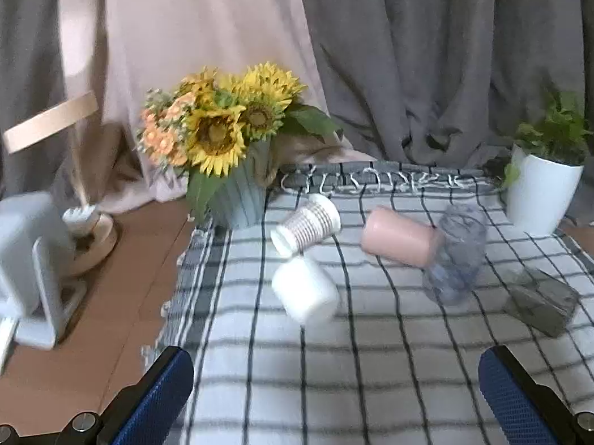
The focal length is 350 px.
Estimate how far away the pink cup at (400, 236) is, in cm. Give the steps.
True size ≈ 6.7 cm
Opposite edges: (392, 261), (407, 217)
Size in the image = sqrt((407 - 392)^2 + (261 - 217)^2) = 46 px
Distance from the camera = focal length * true size / size in the image = 350 * 6.7 / 46 = 51.0 cm
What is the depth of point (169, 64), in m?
0.51
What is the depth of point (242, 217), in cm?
58.5
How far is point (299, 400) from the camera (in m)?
0.33
